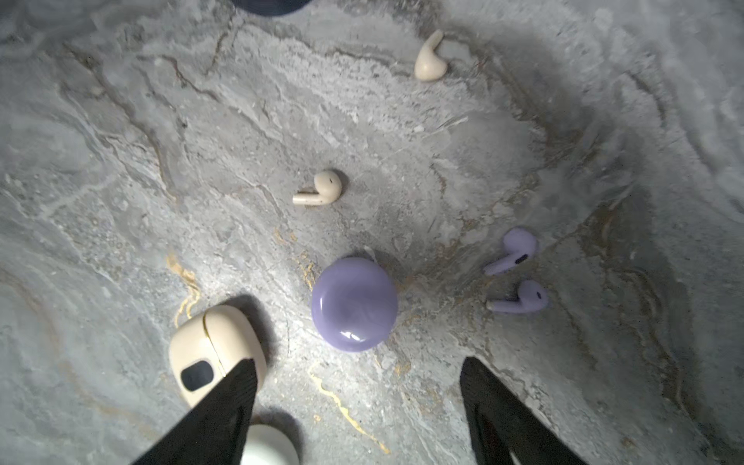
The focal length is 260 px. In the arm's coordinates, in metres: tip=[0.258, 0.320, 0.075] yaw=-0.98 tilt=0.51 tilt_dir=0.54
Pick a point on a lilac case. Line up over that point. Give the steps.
Lilac case: pixel (354, 304)
Spot straight below the gripper: (360, 329)
Gap right in the image ≈ -0.002 m
Gap up in the image ≈ 0.012 m
Image right, in the arm's axes = (cos(yaw), sin(yaw)) = (cos(-0.98), sin(-0.98)) = (0.557, -0.830)
Image up, in the arm's axes = (-sin(yaw), cos(yaw)) = (0.830, 0.557)
Move = gap right · image right + gap up · image up = -0.002 · (0.557, -0.830) + 0.012 · (0.830, 0.557) = (0.009, 0.008) m
New position = tip + move = (0.258, 0.320) + (0.009, 0.008) = (0.267, 0.328) m
Length of the move = √(0.009² + 0.008²) = 0.012 m
Already lined up (within 0.02 m)? 0.012 < 0.02, so yes
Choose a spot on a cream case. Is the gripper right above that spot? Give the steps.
Cream case: pixel (209, 346)
Spot straight below the gripper: (360, 329)
Gap right in the image ≈ -0.081 m
Gap up in the image ≈ -0.007 m
Image right, in the arm's axes = (cos(yaw), sin(yaw)) = (cos(-0.98), sin(-0.98)) = (0.557, -0.830)
Image up, in the arm's axes = (-sin(yaw), cos(yaw)) = (0.830, 0.557)
Move = gap right · image right + gap up · image up = -0.081 · (0.557, -0.830) + (-0.007) · (0.830, 0.557) = (-0.051, 0.063) m
New position = tip + move = (0.258, 0.320) + (-0.051, 0.063) = (0.207, 0.383) m
Length of the move = √((-0.051)² + 0.063²) = 0.081 m
Lined up (within 0.02 m)? 0.081 ≥ 0.02, so no
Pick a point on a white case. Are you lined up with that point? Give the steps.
White case: pixel (269, 445)
Spot straight below the gripper: (360, 329)
Gap right in the image ≈ -0.050 m
Gap up in the image ≈ -0.063 m
Image right, in the arm's axes = (cos(yaw), sin(yaw)) = (cos(-0.98), sin(-0.98)) = (0.557, -0.830)
Image up, in the arm's axes = (-sin(yaw), cos(yaw)) = (0.830, 0.557)
Move = gap right · image right + gap up · image up = -0.050 · (0.557, -0.830) + (-0.063) · (0.830, 0.557) = (-0.080, 0.006) m
New position = tip + move = (0.258, 0.320) + (-0.080, 0.006) = (0.178, 0.326) m
Length of the move = √((-0.080)² + 0.006²) = 0.080 m
Lined up (within 0.02 m)? 0.080 ≥ 0.02, so no
